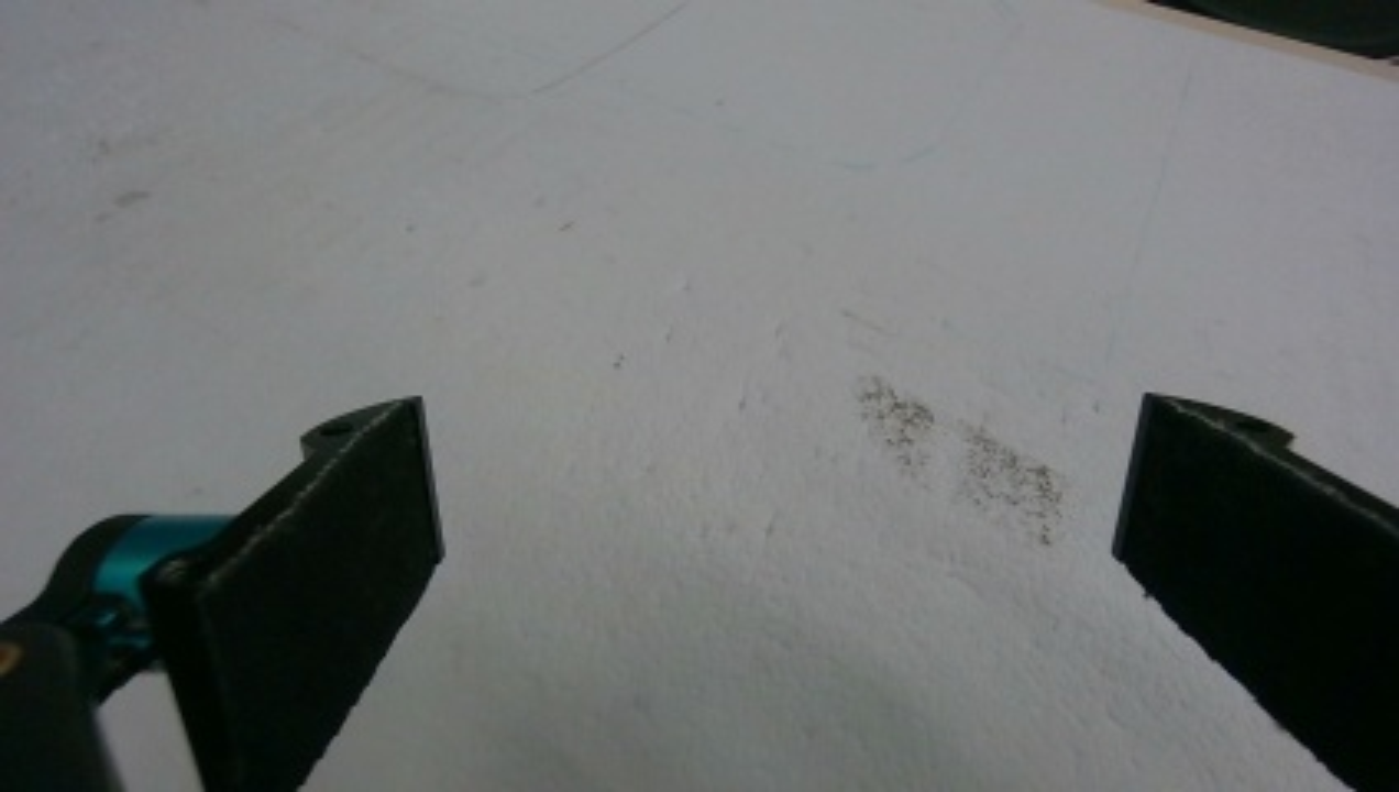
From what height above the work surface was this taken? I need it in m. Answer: It's 0.131 meters up.
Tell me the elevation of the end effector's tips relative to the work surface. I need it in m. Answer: The tips are 0.041 meters up.
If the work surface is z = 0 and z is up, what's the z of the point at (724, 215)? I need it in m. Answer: Its height is 0.000 meters.
